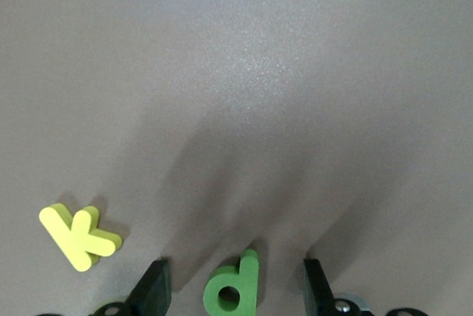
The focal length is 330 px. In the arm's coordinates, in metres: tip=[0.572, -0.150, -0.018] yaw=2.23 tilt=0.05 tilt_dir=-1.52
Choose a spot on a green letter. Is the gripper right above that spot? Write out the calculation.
Green letter: at (232, 291)
Going straight down, the gripper lands at: (235, 272)
Offset right in the picture: about -0.001 m
Offset up in the picture: about -0.004 m
Picture right, in the arm's axes = (cos(yaw), sin(yaw)) = (cos(2.23), sin(2.23)) = (-0.612, 0.790)
Picture up, in the arm's axes = (-sin(yaw), cos(yaw)) = (-0.790, -0.612)
Move = offset right * picture right + offset up * picture up = -0.001 * (-0.612, 0.790) + (-0.004) * (-0.790, -0.612) = (0.004, 0.002) m
Goal = tip + move = (0.572, -0.150) + (0.004, 0.002) = (0.576, -0.148) m
Distance to move = sqrt(0.004^2 + 0.002^2) = 0.004 m
Lined up (within 0.02 m)? 0.004 < 0.02, so yes
